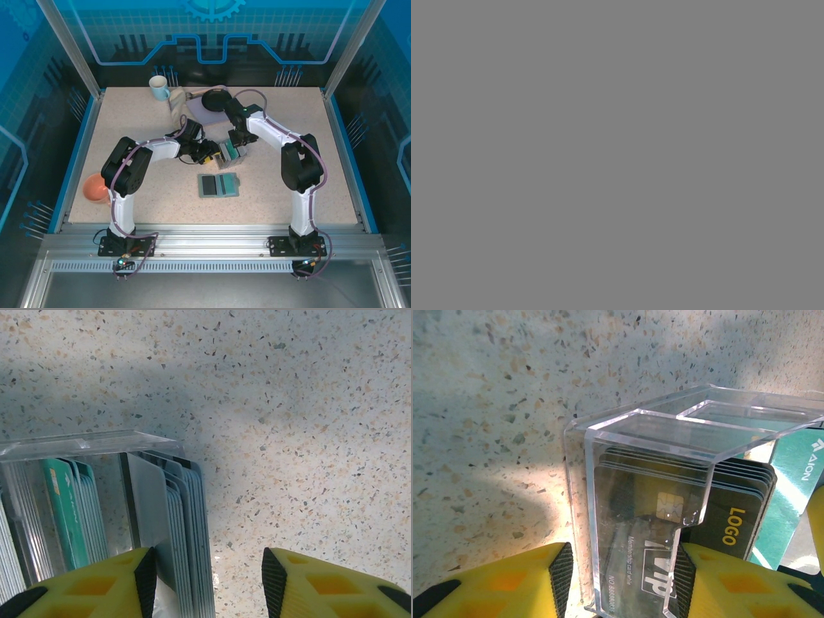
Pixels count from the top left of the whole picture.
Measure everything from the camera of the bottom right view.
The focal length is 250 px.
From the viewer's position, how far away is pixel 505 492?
79mm

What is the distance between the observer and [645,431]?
86mm

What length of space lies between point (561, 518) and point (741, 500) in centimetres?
6.5

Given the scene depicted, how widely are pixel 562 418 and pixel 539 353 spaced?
2.1 cm

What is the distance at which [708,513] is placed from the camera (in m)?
0.078

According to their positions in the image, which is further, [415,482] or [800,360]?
[800,360]

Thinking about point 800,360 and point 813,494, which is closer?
point 813,494

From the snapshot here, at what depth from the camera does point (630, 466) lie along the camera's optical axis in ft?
0.259

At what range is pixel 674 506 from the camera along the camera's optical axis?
0.251 ft

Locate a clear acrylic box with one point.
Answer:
(637, 432)

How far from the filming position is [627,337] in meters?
0.090

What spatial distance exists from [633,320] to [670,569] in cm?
9.0

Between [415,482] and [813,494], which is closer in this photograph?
[415,482]

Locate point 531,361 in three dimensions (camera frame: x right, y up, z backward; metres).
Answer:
(-0.024, 0.029, -0.070)

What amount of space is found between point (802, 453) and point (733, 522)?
1.90 inches

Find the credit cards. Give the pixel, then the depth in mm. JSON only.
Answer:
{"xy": [734, 522], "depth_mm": 74}

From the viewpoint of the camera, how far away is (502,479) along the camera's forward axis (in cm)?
7.6

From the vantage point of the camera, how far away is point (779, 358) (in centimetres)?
20.5

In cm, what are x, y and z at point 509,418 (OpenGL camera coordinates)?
(-3.1, 1.3, -7.1)

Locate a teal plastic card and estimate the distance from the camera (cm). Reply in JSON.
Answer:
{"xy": [806, 467], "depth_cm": 9.8}
